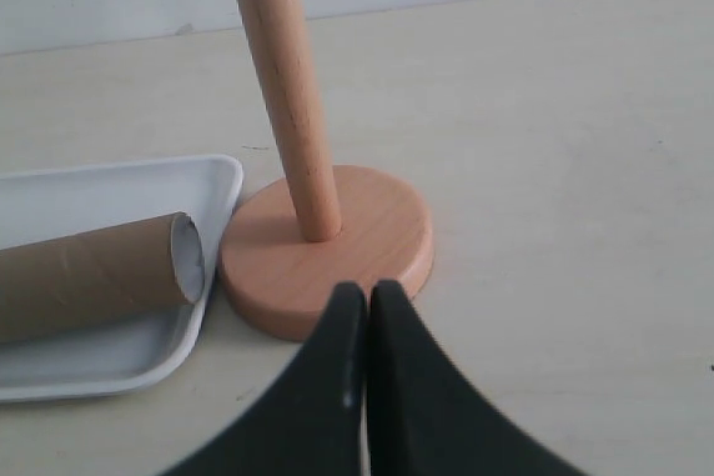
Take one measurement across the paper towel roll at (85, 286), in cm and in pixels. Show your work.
True size ≈ 4.9 cm
Endpoints: (75, 235), (94, 325)
Apparent size = sqrt((94 - 75)^2 + (325 - 235)^2) = 92 px
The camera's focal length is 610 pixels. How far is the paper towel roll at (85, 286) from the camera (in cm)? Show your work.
Depth = focal length * true size / apparent size = 610 * 4.9 / 92 = 32.5 cm
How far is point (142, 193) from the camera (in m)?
0.45
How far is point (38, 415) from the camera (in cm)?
31.3
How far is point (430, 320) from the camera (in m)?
0.33
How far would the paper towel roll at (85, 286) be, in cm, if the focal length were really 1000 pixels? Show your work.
Depth = focal length * true size / apparent size = 1000 * 4.9 / 92 = 53.3 cm
